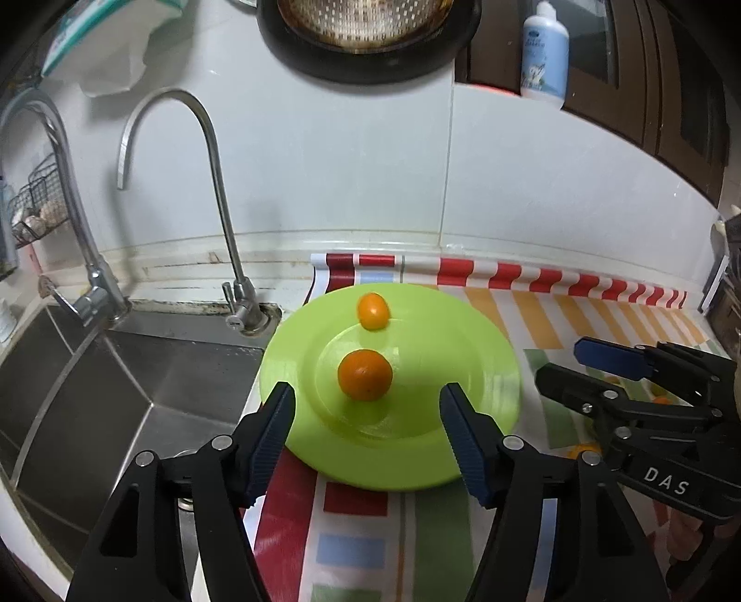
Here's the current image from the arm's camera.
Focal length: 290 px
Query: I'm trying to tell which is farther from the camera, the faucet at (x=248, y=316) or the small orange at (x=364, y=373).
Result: faucet
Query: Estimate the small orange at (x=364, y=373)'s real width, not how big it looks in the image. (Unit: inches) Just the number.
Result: 1.6
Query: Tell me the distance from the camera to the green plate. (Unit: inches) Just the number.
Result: 7.3
